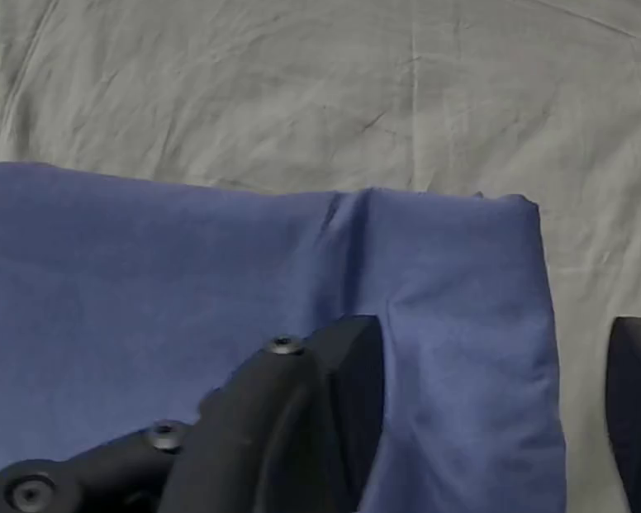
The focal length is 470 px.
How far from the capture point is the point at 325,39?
9.46 inches

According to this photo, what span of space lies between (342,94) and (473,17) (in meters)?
0.113

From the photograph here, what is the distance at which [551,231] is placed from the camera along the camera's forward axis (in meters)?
0.249

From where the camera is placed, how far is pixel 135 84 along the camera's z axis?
218 millimetres

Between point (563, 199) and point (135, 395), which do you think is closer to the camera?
point (135, 395)

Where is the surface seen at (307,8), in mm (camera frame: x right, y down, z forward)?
(-14, -135, 242)

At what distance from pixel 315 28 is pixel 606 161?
208 mm

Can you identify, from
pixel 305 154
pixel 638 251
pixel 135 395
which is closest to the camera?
pixel 135 395

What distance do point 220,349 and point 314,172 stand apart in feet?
0.307

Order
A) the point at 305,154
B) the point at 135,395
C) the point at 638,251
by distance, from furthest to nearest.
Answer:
the point at 638,251 → the point at 305,154 → the point at 135,395

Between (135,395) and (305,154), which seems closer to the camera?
(135,395)

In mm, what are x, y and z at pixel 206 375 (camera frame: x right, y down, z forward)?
(-49, 50, 196)

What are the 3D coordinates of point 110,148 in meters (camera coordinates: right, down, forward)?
(-0.101, -0.042, 0.212)

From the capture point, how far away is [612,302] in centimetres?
24.9

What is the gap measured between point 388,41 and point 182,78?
117 mm

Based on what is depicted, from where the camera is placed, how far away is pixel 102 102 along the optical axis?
0.701 feet

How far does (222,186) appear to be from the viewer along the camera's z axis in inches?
8.65

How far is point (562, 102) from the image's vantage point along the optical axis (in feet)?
0.877

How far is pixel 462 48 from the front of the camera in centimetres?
25.8

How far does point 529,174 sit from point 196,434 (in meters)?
0.238

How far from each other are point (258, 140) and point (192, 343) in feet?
0.323

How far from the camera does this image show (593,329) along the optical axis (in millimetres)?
244

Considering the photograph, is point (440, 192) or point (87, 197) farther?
point (440, 192)
